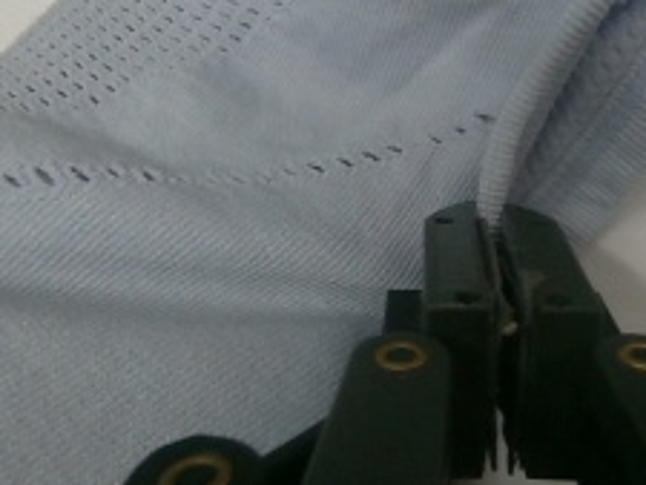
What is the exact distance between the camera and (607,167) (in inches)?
4.33

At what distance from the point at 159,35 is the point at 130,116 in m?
0.024

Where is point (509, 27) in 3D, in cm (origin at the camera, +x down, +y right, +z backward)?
(-5.0, 4.4, -14.0)

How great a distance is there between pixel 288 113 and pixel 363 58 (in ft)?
0.074

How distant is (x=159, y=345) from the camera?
0.392 ft

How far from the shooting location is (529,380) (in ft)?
0.248

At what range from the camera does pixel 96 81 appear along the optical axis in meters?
0.159

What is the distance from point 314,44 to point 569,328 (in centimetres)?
10.6

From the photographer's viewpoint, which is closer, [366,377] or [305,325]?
[366,377]

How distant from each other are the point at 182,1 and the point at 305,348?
100 millimetres

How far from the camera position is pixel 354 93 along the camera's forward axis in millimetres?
145

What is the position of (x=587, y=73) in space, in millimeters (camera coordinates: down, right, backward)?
(-33, 52, -115)

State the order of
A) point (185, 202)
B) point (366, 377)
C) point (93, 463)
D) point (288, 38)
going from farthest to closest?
point (288, 38), point (185, 202), point (93, 463), point (366, 377)

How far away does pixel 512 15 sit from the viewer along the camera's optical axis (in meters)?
0.141

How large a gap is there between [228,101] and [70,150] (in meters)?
0.035

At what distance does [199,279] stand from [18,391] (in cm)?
3.6

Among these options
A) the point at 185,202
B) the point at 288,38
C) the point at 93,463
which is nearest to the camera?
the point at 93,463

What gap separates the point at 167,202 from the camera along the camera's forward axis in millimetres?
131

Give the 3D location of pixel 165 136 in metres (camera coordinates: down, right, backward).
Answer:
(-0.024, -0.035, -0.148)

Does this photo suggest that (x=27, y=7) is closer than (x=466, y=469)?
No

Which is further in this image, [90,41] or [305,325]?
[90,41]

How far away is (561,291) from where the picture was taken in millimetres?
77

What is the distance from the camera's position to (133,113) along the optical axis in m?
0.153
